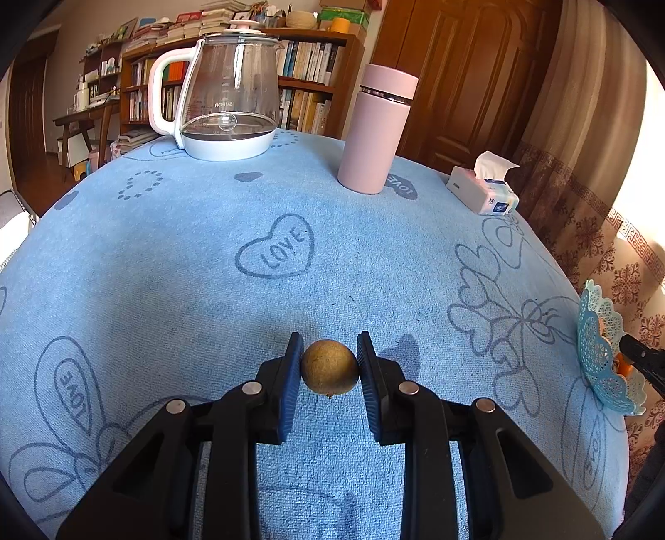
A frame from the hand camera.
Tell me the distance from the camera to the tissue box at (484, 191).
33.9 centimeters.

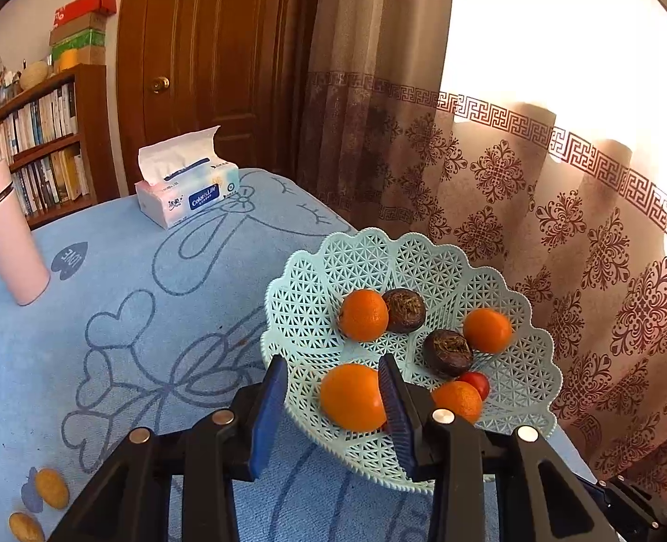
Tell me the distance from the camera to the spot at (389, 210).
91.5 centimeters.

